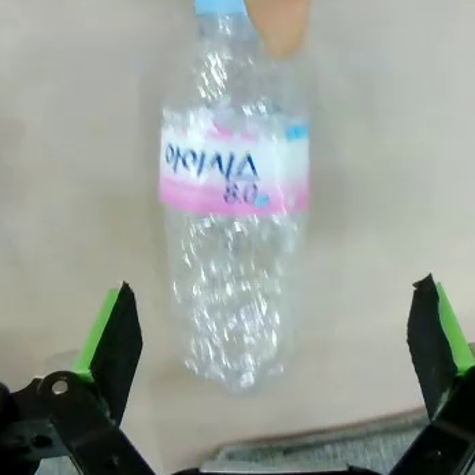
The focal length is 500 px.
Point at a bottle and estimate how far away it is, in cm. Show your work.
Location: (233, 230)
Edge pixels: (159, 173), (308, 179)
Apparent span = √((308 - 159)² + (179 - 173)²) = 149 px
Real span ≈ 5.5 cm
Distance from the camera = focal length × real span / apparent span = 500 × 5.5 / 149 = 18.5 cm
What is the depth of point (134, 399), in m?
0.24
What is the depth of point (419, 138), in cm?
22.4
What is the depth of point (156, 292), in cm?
23.2
